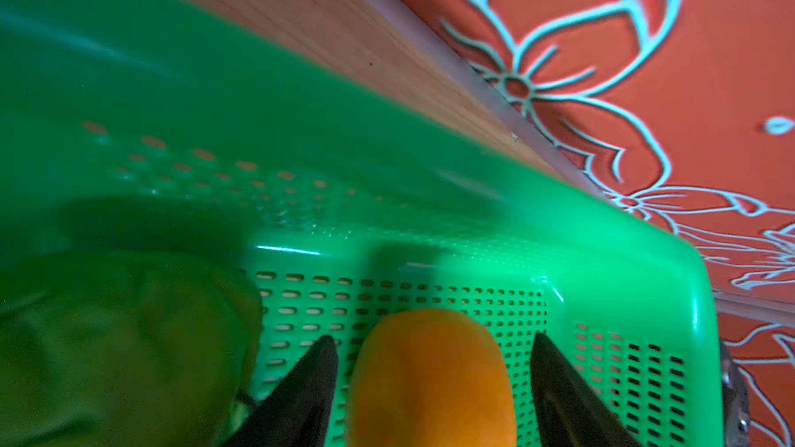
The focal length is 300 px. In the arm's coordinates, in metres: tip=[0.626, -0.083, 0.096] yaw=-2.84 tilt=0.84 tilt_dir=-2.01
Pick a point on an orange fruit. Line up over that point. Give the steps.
Orange fruit: at (432, 392)
Spot straight below the gripper: (347, 305)
Offset right in the image ≈ 0.006 m
Offset up in the image ≈ -0.017 m
Image right, in the arm's axes = (cos(yaw), sin(yaw)) = (cos(-2.84), sin(-2.84)) = (-0.955, -0.297)
Image up, in the arm's axes = (-sin(yaw), cos(yaw)) = (0.297, -0.955)
Move = offset right * image right + offset up * image up = 0.006 * (-0.955, -0.297) + (-0.017) * (0.297, -0.955) = (-0.011, 0.014) m
Target = tip + move = (0.626, -0.083) + (-0.011, 0.014) = (0.615, -0.069) m
Length of the move = sqrt((-0.011)^2 + 0.014^2) = 0.018 m
Lined up before moving (within 0.02 m)? 0.018 < 0.02, so yes
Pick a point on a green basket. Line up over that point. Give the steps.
Green basket: at (163, 117)
Spot straight below the gripper: (347, 305)
Offset right in the image ≈ -0.066 m
Offset up in the image ≈ 0.054 m
Image right, in the arm's axes = (cos(yaw), sin(yaw)) = (cos(-2.84), sin(-2.84)) = (-0.955, -0.297)
Image up, in the arm's axes = (-sin(yaw), cos(yaw)) = (0.297, -0.955)
Move = offset right * image right + offset up * image up = -0.066 * (-0.955, -0.297) + 0.054 * (0.297, -0.955) = (0.079, -0.032) m
Target = tip + move = (0.626, -0.083) + (0.079, -0.032) = (0.705, -0.115) m
Length of the move = sqrt(0.079^2 + (-0.032)^2) = 0.085 m
Lined up before moving (within 0.02 m)? 0.085 >= 0.02, so no
